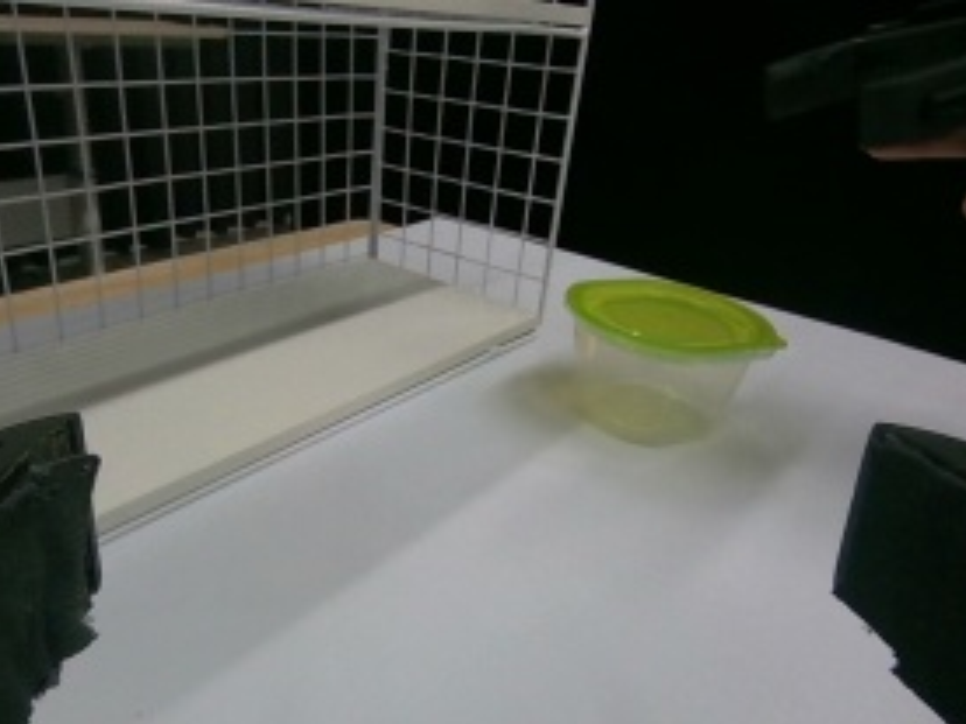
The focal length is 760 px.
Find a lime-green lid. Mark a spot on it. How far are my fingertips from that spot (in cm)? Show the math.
Where the fingertips would meet: pixel (464, 463), depth ≈ 11.2 cm
Lime-green lid: pixel (659, 316), depth ≈ 39.9 cm
Ahead = object depth − fingertip depth = 39.9 − 11.2 = 28.7 cm
Right of the fingertips ≈ 13.1 cm
Down from the fingertips ≈ -6.1 cm
Total distance = √(ahead² + right² + down²) = √(28.7² + 13.1² + (-6.1)²) = 32.1 cm
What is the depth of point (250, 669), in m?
0.243
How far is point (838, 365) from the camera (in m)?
0.504
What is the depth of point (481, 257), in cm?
63.0
